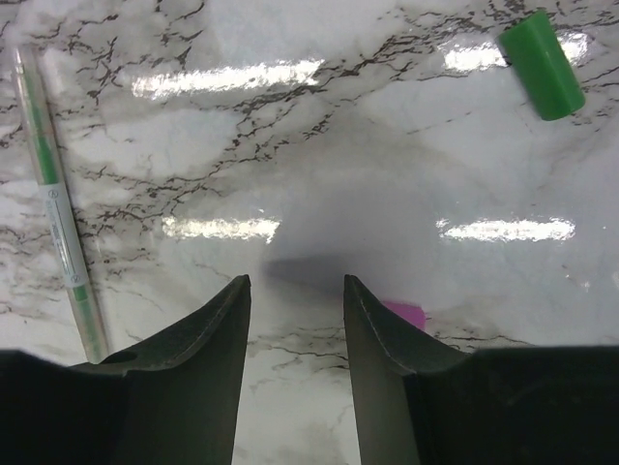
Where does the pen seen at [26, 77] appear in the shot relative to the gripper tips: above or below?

above

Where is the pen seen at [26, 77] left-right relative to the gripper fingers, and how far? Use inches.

left 4.3 inches

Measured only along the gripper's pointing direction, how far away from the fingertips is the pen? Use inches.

around 2.6 inches

